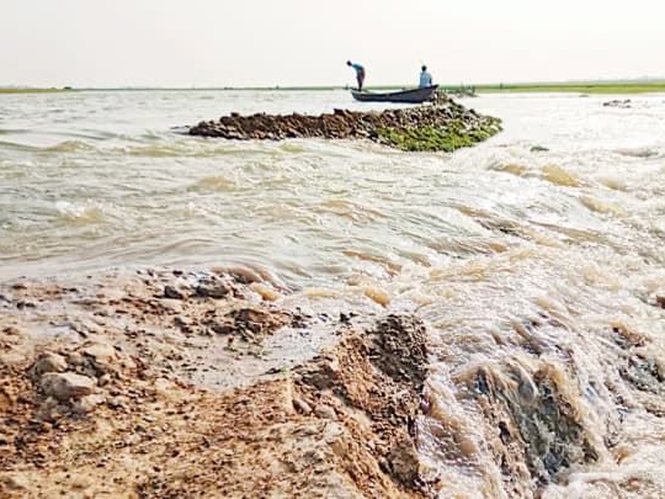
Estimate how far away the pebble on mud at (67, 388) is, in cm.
322.1
